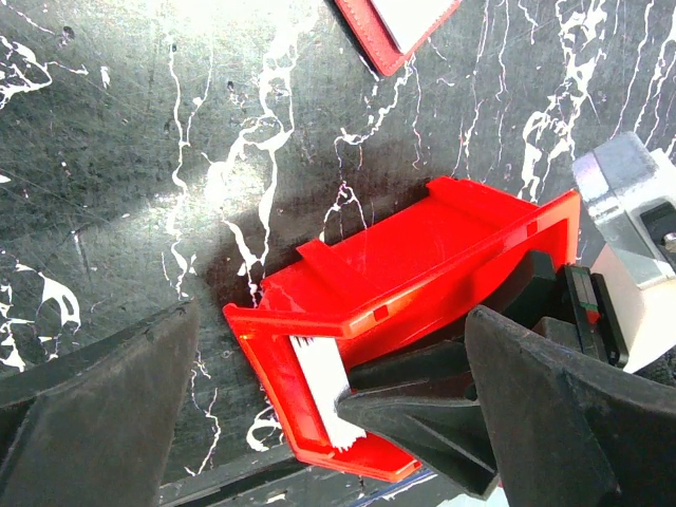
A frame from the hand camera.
1. Estimate the distance from the camera to the spot at pixel column 41, row 179.
A. 7.2 in
B. 13.8 in
A.
2. For the log: distance between the spot at pixel column 584, row 369 and the spot at pixel column 41, row 179?
A. 7.9 in
B. 14.5 in
C. 4.3 in
D. 2.4 in
A.
3. Depth reading at the spot at pixel column 418, row 222?
A. 10.2 in
B. 21.5 in
A.
